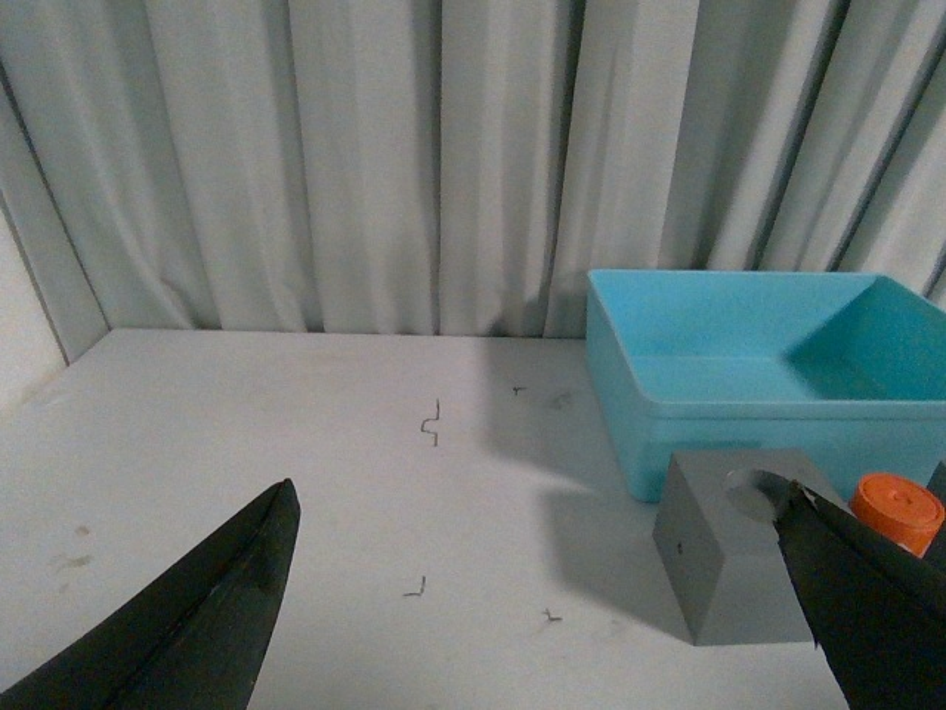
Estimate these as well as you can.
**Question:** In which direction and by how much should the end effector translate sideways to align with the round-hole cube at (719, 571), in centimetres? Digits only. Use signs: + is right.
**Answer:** +12.8

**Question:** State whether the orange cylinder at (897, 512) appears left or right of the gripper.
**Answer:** right

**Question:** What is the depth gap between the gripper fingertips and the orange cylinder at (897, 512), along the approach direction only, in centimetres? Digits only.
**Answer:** 18.1

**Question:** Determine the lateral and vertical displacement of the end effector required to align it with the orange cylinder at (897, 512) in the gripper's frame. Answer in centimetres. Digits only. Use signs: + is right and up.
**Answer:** (+24.7, -18.3)

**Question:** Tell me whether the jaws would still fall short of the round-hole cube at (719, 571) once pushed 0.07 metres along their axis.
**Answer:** Yep

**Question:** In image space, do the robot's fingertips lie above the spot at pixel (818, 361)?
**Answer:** Nope

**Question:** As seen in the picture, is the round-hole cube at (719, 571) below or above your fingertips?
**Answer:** Below

